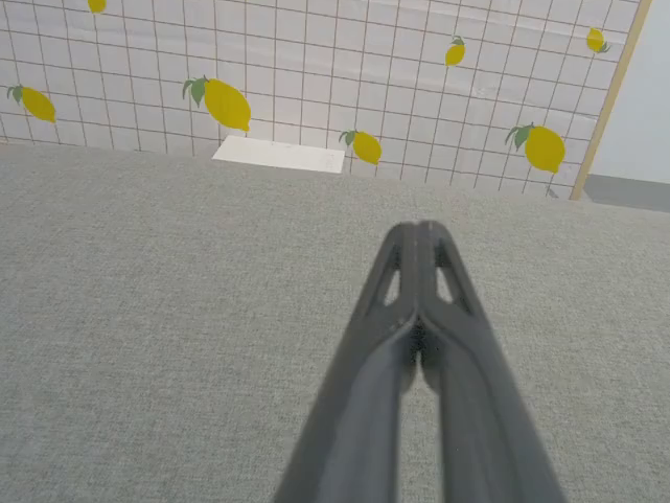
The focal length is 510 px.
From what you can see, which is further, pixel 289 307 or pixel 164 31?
pixel 164 31

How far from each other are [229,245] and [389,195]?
14.4 cm

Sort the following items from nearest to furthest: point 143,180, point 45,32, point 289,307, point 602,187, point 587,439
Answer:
point 587,439
point 289,307
point 143,180
point 45,32
point 602,187

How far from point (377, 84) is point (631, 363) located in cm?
69.8

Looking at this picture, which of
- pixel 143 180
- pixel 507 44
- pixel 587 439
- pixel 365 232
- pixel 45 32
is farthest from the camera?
pixel 45 32

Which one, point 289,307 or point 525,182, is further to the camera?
point 525,182

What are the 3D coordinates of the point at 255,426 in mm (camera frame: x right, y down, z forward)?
(-34, 76, 238)

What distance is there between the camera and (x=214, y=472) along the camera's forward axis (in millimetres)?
222

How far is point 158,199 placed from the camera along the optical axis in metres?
0.39

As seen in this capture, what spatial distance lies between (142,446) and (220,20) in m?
0.77

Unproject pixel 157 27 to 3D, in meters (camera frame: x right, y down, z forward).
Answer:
(-0.295, -0.374, 0.850)

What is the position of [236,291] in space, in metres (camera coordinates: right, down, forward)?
(-0.056, 0.022, 0.305)

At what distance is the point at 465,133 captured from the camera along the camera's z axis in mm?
903

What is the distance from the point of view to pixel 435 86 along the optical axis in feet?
2.81

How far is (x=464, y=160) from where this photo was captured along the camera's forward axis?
93.4 cm

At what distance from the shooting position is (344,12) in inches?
31.51

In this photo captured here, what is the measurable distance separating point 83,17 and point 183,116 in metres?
0.22

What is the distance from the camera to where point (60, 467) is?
222mm

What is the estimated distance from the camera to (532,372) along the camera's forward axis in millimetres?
267

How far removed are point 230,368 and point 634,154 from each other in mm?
1115

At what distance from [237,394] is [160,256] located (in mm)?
118

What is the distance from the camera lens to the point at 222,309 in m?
0.29

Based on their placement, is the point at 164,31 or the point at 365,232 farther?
the point at 164,31
